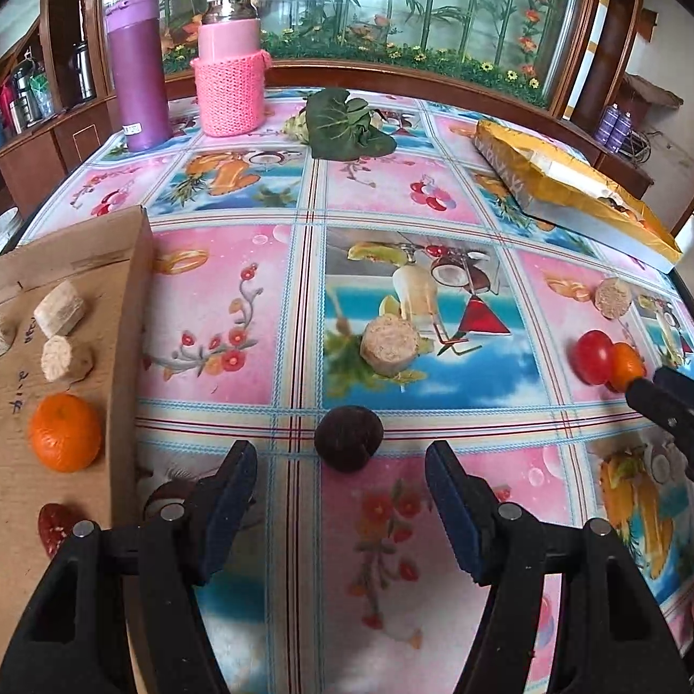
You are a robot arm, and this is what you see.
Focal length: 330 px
Question: Is the dark round fruit's width under 40 millimeters?
Answer: Yes.

Question: What depth would a depth sensor at the camera report for the cardboard tray?
Answer: 128 millimeters.

Question: What depth would a depth sensor at the camera report for the dark round fruit?
Answer: 120 millimeters.

